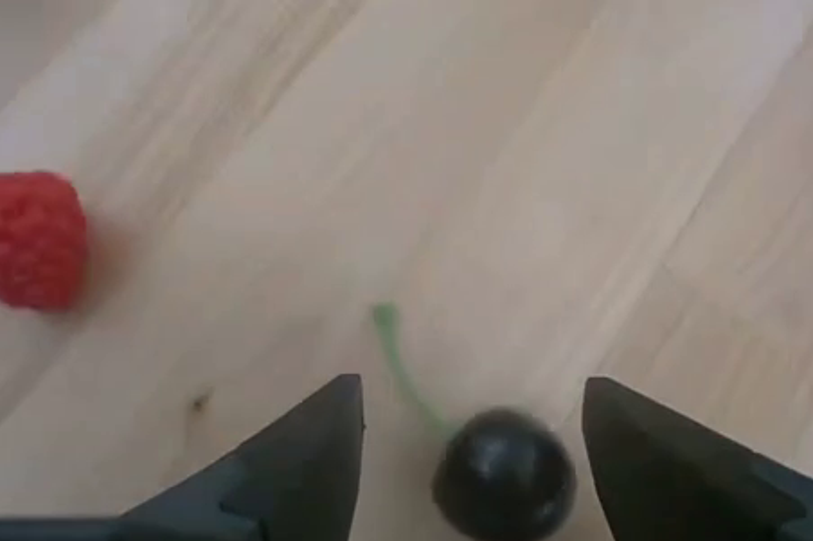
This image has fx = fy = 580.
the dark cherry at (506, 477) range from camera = 11 cm
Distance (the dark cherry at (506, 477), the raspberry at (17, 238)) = 10 cm
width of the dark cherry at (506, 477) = 3 cm
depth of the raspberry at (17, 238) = 10 cm
